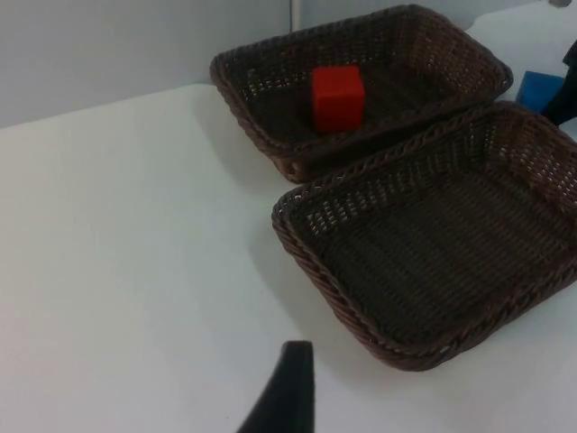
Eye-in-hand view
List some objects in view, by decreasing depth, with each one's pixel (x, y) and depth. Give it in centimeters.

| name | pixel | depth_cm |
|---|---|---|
| brown wicker basket | [419, 69] | 67.9 |
| red cube | [338, 92] | 57.0 |
| brown wicker basket | [427, 245] | 50.7 |

